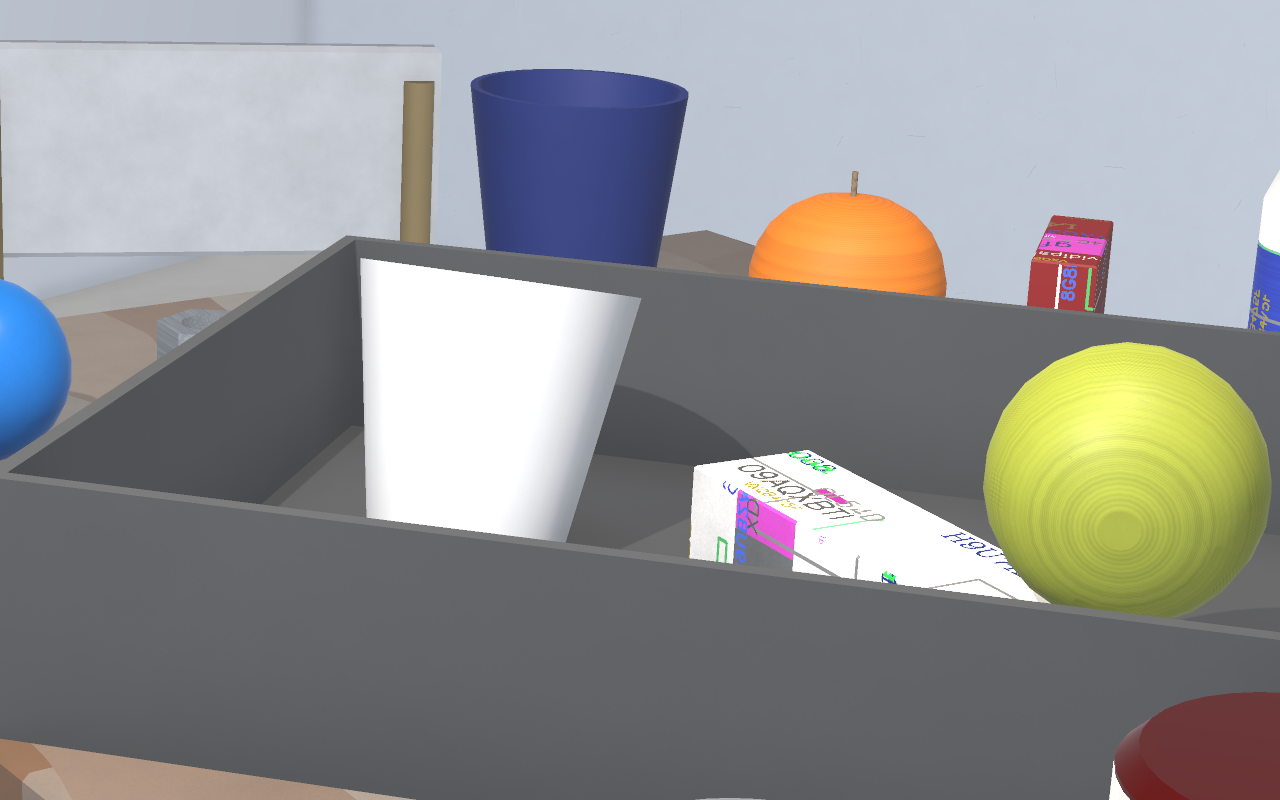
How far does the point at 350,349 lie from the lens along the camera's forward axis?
979 millimetres

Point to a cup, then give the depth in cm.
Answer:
[577, 162], 106.8 cm

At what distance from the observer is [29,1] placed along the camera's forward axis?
177.83 inches

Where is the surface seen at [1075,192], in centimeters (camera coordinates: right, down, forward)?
(73.4, -35.0, 442.7)

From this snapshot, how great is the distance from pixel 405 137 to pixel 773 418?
1.455m

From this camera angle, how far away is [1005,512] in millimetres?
706

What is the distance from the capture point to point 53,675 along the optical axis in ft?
2.318

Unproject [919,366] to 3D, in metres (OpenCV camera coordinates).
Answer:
(0.100, -0.012, 0.936)

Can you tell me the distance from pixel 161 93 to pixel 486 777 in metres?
1.704

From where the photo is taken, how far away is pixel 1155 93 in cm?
431.6

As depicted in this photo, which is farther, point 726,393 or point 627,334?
point 726,393

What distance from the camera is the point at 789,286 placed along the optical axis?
93.9 centimetres

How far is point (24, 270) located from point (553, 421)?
156.06 inches

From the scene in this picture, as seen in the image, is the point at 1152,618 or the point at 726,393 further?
the point at 726,393

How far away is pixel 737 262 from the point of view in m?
1.284

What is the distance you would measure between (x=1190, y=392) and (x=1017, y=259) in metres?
3.857

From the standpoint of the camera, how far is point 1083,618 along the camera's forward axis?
2.095 ft

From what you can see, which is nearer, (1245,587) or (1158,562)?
(1158,562)
